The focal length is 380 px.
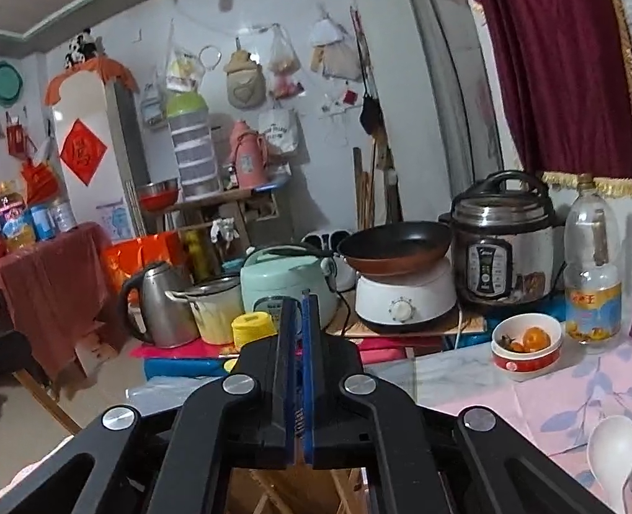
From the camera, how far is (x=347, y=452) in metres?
0.07

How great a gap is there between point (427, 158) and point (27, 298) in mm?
2144

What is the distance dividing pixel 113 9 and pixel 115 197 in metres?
1.35

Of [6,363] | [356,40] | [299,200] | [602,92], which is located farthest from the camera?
[299,200]

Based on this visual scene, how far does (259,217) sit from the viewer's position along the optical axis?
2.09 meters

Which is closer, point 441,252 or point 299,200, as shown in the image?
point 441,252

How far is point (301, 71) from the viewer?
6.900 ft

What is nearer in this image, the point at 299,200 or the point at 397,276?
the point at 397,276

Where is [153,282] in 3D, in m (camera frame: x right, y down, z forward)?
(-0.420, 0.073, 0.931)

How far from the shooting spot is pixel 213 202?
6.611ft

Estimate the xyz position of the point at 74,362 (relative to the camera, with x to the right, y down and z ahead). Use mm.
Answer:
(-1294, 614, 1730)

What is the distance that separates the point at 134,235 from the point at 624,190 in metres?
2.37

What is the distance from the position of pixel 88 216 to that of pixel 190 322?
174.4 centimetres

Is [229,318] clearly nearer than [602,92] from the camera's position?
No

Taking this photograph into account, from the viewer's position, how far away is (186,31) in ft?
6.83

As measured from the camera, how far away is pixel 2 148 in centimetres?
200.8

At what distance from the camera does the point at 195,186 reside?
2.03 m

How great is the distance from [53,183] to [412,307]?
106.34 inches

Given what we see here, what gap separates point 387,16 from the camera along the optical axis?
178.8 centimetres

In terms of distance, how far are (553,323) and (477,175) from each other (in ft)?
5.51

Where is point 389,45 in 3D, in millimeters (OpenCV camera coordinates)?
(417, -1149, 1846)

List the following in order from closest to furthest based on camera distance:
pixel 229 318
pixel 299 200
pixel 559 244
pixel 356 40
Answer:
pixel 559 244 < pixel 229 318 < pixel 356 40 < pixel 299 200

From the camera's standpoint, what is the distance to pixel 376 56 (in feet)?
6.16
